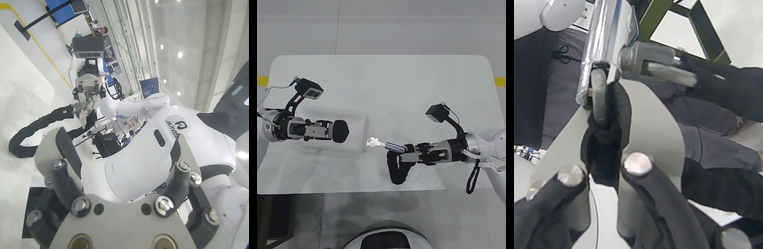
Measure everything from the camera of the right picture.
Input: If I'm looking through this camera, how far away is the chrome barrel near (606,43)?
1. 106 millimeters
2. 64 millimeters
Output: 1
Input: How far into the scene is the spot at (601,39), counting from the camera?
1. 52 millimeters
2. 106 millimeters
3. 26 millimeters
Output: 2
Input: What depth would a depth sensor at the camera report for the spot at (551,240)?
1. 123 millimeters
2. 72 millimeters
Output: 2
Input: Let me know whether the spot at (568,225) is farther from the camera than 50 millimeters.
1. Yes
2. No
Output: 1
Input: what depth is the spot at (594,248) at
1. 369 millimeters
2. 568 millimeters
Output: 1
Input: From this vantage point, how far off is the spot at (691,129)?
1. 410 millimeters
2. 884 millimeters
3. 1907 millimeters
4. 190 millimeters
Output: 2
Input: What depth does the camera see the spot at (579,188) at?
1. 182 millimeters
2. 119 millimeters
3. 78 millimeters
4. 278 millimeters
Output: 3
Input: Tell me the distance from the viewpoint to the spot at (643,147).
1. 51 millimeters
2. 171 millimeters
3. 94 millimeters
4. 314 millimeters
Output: 3
